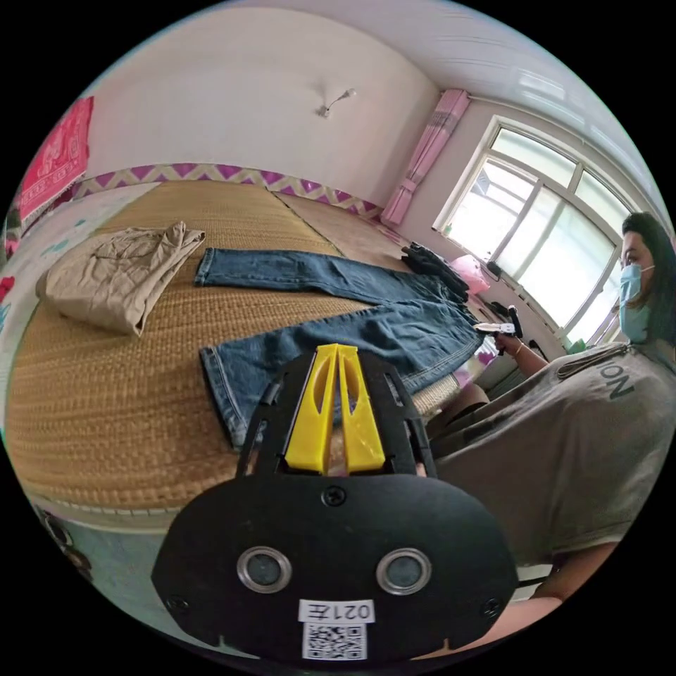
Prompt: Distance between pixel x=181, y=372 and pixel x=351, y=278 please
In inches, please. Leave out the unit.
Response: 24.9

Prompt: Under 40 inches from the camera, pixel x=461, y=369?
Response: yes

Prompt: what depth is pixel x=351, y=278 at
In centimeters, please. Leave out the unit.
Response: 73.2

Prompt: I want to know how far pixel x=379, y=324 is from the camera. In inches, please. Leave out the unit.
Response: 21.1

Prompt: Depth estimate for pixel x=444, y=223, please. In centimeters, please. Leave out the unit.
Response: 225.5

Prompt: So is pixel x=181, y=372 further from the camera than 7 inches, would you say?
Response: yes

